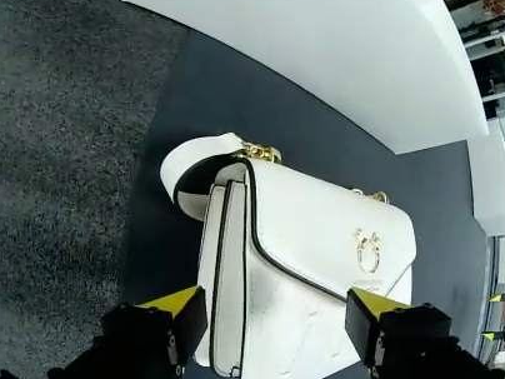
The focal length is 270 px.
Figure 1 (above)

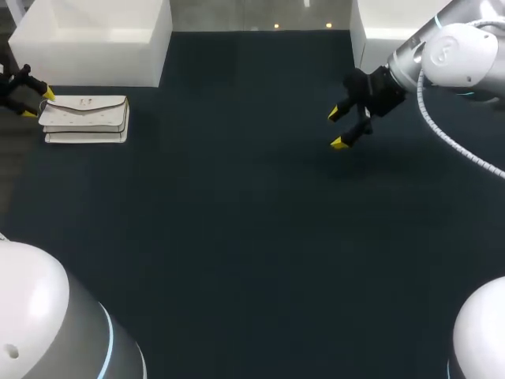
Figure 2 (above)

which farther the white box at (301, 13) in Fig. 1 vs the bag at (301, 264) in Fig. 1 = the white box
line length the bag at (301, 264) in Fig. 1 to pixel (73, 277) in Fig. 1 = 14 cm
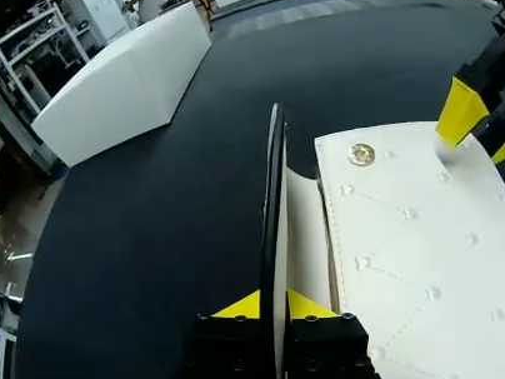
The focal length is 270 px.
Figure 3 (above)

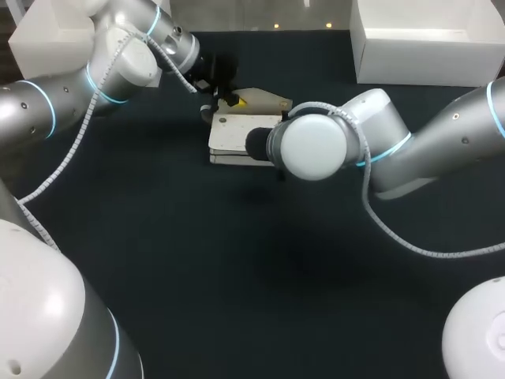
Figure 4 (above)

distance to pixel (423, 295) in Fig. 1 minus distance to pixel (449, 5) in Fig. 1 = -167 cm
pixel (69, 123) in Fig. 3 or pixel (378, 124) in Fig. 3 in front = pixel (378, 124) in Fig. 3
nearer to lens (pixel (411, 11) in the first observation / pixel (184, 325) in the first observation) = pixel (184, 325) in the first observation
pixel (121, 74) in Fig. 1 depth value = 17 cm
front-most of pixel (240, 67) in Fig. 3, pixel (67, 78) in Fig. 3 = pixel (240, 67) in Fig. 3
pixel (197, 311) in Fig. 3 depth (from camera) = 21 cm
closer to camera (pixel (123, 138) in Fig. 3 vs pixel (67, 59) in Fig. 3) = pixel (123, 138) in Fig. 3
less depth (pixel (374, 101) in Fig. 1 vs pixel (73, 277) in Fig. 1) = pixel (73, 277) in Fig. 1
